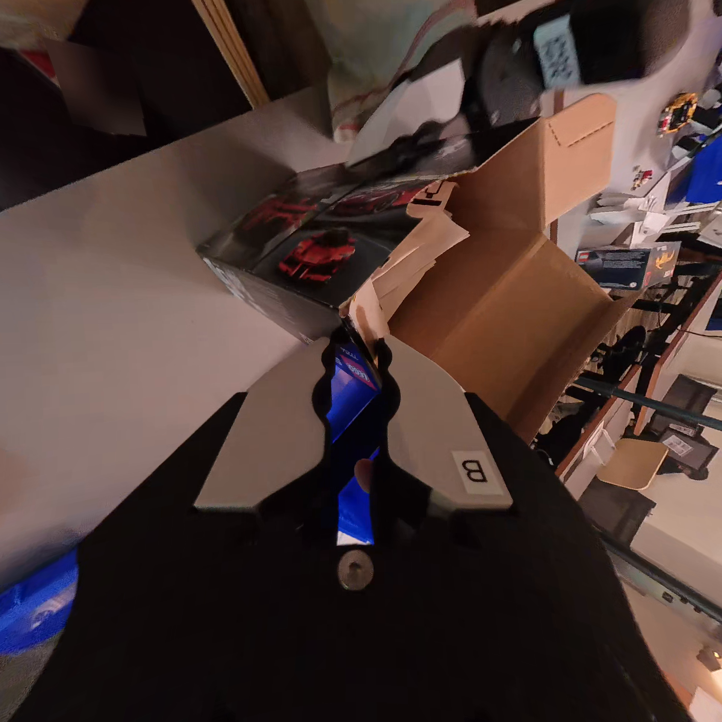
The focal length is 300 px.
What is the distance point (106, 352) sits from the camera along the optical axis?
28.9 cm

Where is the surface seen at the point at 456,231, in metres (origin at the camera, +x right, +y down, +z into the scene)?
(0.052, -0.071, 0.166)

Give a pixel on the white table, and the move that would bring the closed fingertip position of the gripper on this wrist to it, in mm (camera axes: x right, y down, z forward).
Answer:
[117, 312], offset (-226, -36, 139)

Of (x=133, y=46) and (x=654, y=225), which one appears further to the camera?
(x=654, y=225)

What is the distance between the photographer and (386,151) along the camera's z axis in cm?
19.2

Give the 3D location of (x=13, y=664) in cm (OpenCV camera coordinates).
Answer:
(-36.0, 31.4, 31.4)

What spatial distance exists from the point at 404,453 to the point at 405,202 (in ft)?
0.386

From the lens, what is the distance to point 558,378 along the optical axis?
0.159 m

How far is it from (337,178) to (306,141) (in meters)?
0.153

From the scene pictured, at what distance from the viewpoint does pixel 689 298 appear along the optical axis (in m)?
2.310

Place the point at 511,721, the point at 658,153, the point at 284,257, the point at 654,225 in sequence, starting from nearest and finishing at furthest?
1. the point at 511,721
2. the point at 284,257
3. the point at 654,225
4. the point at 658,153

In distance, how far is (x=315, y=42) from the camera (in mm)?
900

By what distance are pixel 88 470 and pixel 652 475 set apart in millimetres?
2222

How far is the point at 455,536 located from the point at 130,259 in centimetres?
33.9

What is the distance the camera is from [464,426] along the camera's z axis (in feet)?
0.272

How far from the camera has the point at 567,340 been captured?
0.553 ft

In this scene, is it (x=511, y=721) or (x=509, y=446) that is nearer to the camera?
(x=511, y=721)

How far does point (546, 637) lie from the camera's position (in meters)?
0.043
